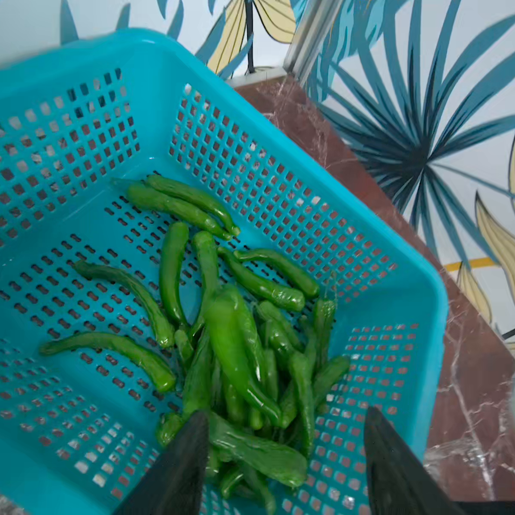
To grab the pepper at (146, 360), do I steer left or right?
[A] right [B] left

[B]

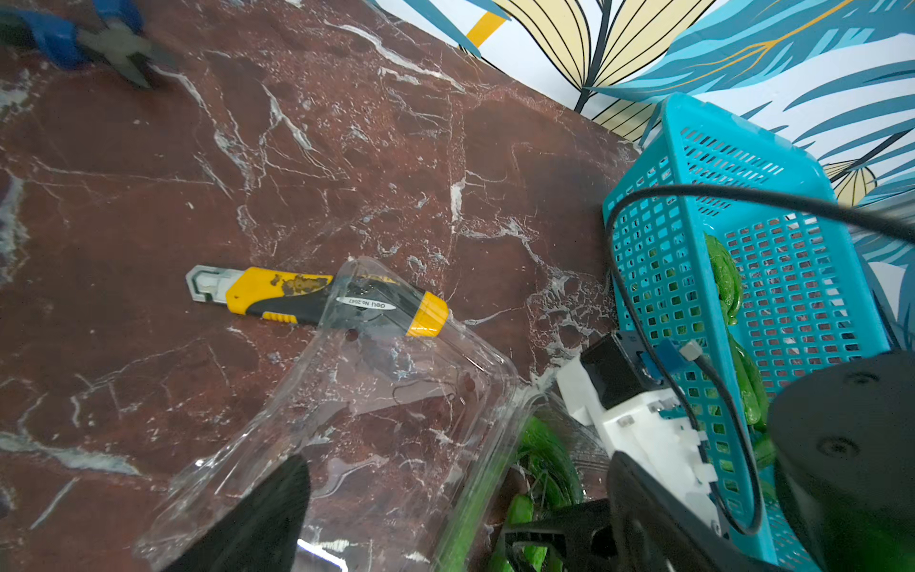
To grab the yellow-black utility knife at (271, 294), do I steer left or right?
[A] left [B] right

[A]

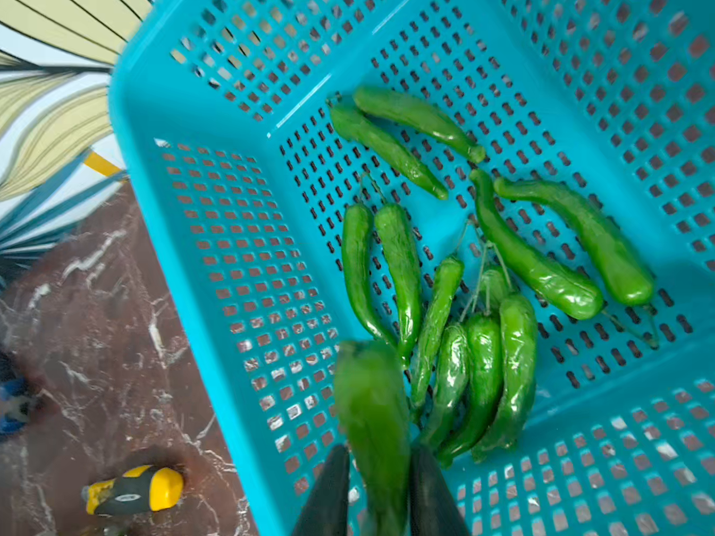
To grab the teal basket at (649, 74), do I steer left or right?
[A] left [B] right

[B]

